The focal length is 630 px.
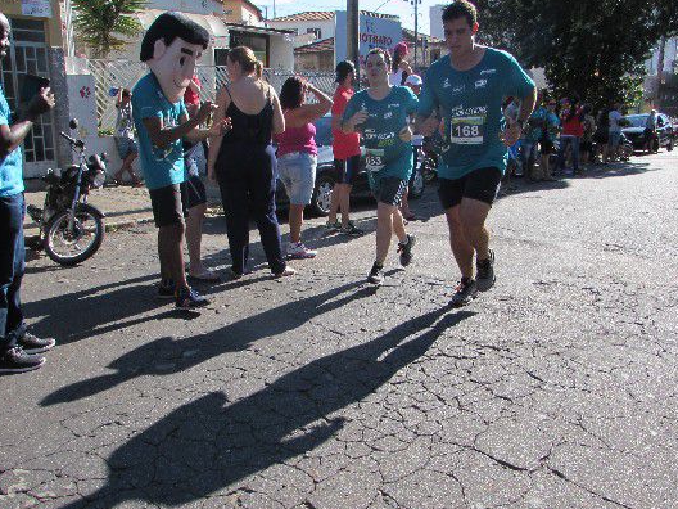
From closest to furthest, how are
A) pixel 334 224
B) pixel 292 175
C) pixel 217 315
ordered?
pixel 217 315
pixel 292 175
pixel 334 224

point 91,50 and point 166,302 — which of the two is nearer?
point 166,302

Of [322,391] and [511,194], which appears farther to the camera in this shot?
[511,194]

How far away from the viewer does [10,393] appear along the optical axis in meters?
3.38

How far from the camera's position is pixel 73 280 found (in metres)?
5.64

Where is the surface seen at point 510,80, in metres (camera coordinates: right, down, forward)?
(1.22, -1.25, 4.54)

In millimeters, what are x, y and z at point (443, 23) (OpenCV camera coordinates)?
(752, -1665, 4541)

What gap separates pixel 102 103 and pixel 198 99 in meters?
7.87

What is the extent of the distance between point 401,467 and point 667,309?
3105 mm

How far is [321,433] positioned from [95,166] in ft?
14.9

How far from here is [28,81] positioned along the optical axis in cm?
359

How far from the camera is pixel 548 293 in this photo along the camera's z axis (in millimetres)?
5179

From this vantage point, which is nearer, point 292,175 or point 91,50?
point 292,175

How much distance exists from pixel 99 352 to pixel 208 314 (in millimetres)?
931

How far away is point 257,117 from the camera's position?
5204 mm

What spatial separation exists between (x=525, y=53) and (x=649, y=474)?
18.6m

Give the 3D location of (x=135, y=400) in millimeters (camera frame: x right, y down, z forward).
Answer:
(-1085, 776, 3310)

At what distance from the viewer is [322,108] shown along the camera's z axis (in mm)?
5779

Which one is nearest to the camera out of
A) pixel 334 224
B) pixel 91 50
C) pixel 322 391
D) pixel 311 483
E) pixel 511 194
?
pixel 311 483

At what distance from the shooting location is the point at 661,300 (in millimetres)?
5104

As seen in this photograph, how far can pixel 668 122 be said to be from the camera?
2723 cm

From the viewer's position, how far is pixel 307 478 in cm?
266

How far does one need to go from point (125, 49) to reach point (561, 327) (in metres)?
21.0
